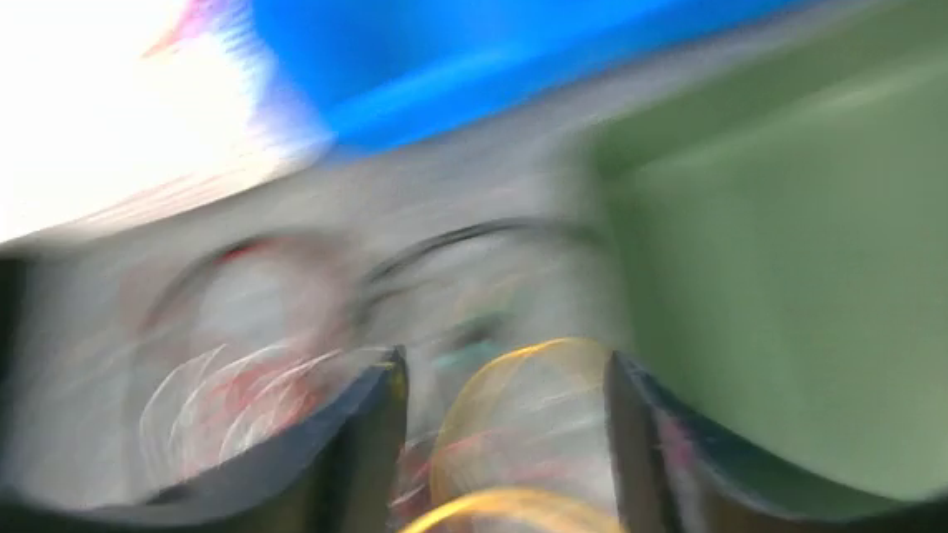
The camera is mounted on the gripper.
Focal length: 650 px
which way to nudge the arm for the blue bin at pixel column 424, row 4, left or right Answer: Confirmed: left.
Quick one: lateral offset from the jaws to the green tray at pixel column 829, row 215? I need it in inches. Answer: 5 inches right.
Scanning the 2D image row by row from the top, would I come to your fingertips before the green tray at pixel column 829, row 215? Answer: No.
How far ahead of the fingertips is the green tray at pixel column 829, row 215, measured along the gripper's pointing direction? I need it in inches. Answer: 4 inches ahead.
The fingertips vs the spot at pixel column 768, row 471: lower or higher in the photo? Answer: In the photo, the fingertips appear higher than the spot at pixel column 768, row 471.
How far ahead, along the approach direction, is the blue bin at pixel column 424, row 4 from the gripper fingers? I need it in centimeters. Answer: Something like 31 centimeters.
